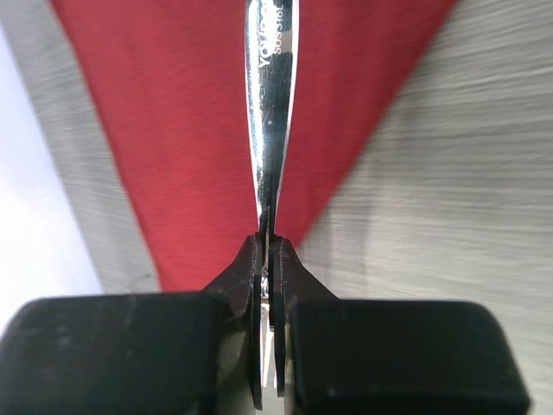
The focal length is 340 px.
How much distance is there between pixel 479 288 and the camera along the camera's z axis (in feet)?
0.535

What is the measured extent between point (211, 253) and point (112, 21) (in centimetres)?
20.3

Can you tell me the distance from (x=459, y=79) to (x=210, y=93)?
5.92 inches

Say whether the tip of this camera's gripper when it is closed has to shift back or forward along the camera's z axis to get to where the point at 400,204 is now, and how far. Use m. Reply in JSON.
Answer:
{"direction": "forward", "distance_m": 0.024}

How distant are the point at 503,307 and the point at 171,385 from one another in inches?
6.85

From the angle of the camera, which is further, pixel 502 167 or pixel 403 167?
pixel 403 167

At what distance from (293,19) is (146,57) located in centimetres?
20.2

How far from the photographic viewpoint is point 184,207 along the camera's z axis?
0.294 m

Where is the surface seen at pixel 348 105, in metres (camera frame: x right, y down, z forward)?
(0.035, -0.050, 0.167)

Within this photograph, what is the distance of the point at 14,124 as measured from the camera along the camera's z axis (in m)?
0.466

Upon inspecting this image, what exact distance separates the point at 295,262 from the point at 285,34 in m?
0.068

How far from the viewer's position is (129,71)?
0.274 meters

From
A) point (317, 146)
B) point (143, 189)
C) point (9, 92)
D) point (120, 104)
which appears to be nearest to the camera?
point (317, 146)

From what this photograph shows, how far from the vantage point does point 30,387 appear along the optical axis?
0.096ft

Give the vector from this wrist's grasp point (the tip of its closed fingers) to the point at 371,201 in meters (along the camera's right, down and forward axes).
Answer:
(0.053, -0.021, 0.033)

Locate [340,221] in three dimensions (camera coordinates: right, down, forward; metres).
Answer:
(0.037, 0.009, 0.200)

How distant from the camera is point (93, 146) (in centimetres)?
36.7

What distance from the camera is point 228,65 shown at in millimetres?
207

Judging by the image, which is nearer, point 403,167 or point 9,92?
point 403,167

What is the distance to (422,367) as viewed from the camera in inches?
1.19

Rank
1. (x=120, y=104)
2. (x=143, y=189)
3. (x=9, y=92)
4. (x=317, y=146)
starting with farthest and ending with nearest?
(x=9, y=92), (x=143, y=189), (x=120, y=104), (x=317, y=146)

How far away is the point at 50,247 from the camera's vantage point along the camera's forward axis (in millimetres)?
521

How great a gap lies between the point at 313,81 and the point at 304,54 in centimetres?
1.4

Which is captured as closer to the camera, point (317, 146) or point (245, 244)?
point (245, 244)

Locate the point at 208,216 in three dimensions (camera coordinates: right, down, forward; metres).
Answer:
(-0.056, 0.008, 0.276)

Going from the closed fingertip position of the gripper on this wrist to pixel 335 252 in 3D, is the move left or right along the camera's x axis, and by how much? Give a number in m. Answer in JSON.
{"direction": "right", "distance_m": 0.039}

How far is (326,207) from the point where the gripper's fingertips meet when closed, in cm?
6.3
